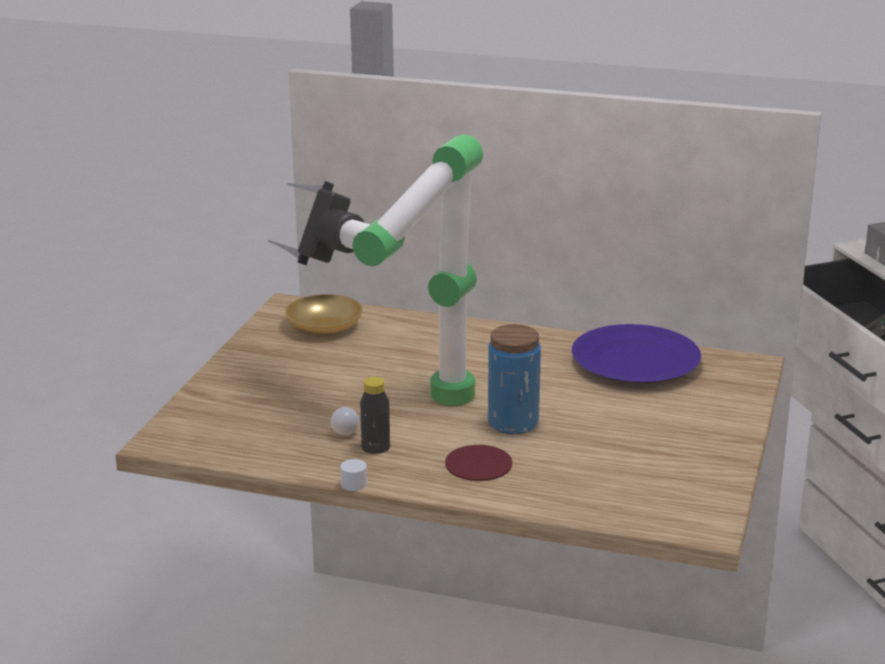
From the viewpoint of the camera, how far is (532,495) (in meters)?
2.130

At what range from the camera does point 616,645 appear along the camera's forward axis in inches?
116.81

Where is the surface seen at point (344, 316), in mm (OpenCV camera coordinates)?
(-171, -28, 2648)

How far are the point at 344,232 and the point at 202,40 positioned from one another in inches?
200.53

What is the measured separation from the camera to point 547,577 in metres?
3.022

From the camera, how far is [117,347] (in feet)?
13.671

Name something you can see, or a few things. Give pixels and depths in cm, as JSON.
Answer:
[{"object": "coaster", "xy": [479, 462], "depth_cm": 220.3}, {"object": "bowl", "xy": [324, 313], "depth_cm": 266.0}]

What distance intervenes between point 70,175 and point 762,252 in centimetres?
341.0

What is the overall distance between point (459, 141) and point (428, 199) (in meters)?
0.098

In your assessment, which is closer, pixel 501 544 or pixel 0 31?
pixel 501 544

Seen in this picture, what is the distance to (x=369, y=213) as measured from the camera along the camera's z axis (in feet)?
9.170

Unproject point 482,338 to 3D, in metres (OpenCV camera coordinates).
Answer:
(0.069, 0.011, 2.585)

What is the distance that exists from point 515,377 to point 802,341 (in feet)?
2.901

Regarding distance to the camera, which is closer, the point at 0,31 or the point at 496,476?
the point at 496,476

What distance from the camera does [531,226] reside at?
2709 millimetres

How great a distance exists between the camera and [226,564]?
322.2 cm

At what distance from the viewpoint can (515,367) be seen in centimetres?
223.0

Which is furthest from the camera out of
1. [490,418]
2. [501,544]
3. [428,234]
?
[501,544]
